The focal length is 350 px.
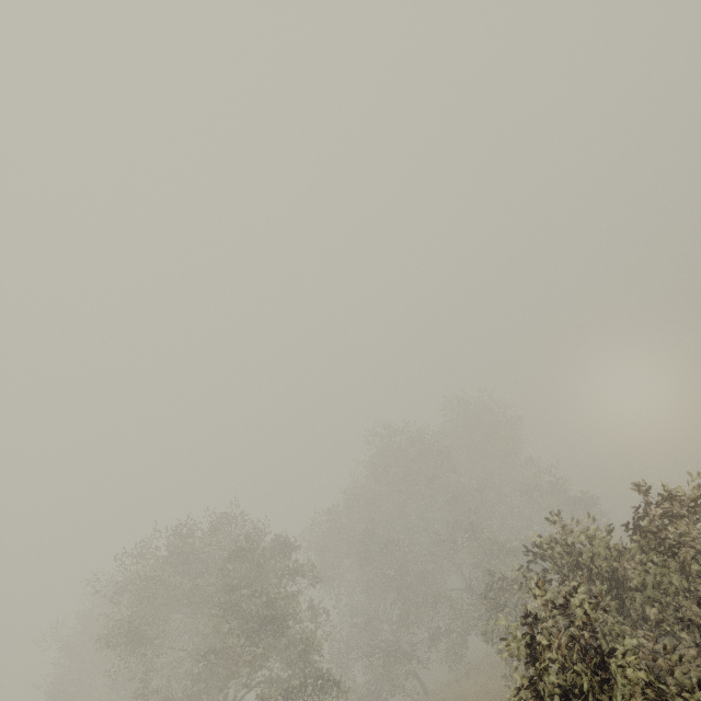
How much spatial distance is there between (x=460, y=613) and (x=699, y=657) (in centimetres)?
2054

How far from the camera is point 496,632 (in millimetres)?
13938

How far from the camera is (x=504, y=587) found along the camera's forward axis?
50.7ft

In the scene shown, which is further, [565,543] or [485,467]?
[485,467]

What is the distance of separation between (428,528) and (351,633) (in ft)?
31.1

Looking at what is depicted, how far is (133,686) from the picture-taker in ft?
68.2

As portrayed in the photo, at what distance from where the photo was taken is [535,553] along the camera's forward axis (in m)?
8.87

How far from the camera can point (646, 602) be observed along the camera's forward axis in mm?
6621

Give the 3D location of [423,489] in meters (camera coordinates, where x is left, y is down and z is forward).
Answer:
(-5.45, 10.36, 26.22)

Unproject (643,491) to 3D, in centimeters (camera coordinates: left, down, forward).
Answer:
(-626, 301, 748)

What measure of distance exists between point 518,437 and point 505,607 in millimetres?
23291

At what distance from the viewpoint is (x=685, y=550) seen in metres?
6.67

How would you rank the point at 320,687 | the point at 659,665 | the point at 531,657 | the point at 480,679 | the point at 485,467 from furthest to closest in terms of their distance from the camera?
the point at 485,467
the point at 480,679
the point at 320,687
the point at 659,665
the point at 531,657

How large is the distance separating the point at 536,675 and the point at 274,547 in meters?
15.6

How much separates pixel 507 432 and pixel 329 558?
20.1 m

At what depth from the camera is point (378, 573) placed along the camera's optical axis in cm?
2439

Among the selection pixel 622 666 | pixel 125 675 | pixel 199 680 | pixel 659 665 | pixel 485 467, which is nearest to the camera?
pixel 622 666

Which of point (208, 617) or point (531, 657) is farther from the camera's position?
point (208, 617)

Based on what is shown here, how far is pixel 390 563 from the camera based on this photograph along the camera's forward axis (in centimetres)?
2391

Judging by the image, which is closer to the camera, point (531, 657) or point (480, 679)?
point (531, 657)

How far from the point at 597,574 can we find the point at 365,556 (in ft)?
71.0

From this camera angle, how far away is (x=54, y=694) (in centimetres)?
2116
